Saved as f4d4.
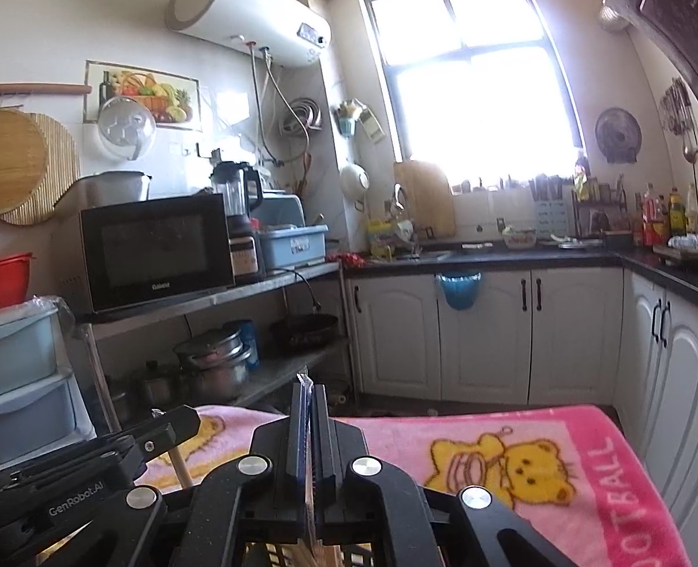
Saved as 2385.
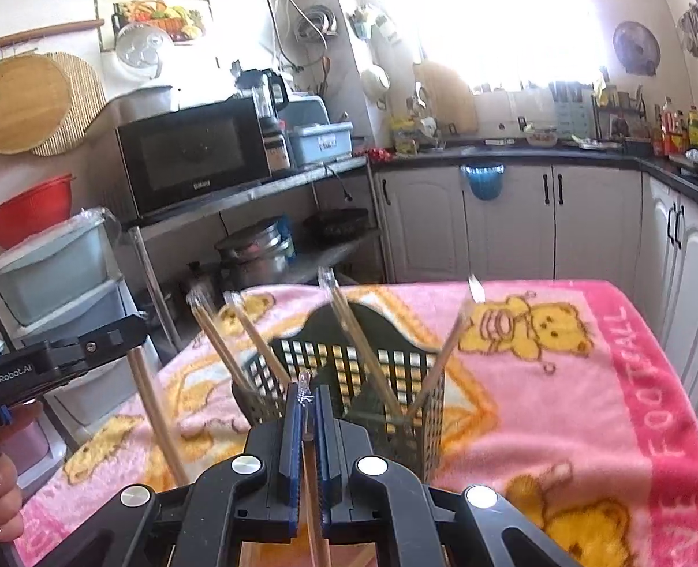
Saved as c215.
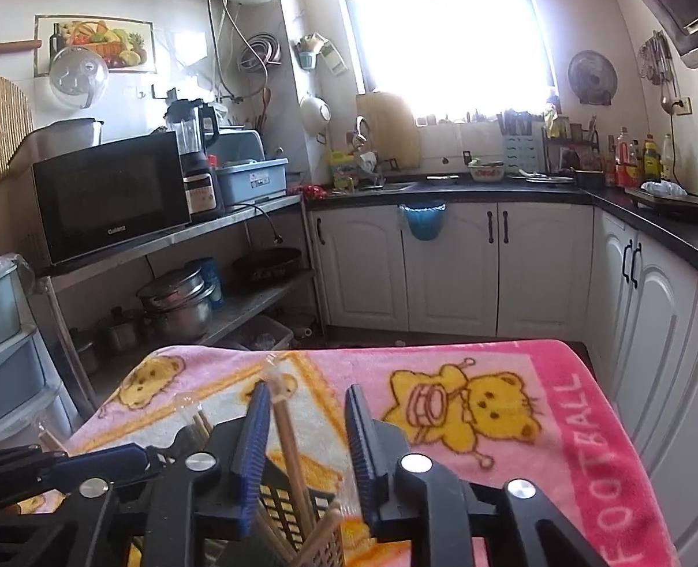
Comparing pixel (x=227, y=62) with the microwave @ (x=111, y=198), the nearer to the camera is the microwave @ (x=111, y=198).
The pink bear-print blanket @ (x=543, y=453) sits 0.32 meters from the camera.
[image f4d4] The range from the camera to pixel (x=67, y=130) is 0.84 meters.
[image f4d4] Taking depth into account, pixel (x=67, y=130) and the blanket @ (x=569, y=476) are 1.54 meters apart.
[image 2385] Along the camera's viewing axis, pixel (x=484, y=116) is 1.75 meters out.
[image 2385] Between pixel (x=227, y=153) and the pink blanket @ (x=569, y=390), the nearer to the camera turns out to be the pink blanket @ (x=569, y=390).
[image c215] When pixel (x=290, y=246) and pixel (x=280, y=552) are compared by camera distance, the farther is pixel (x=290, y=246).
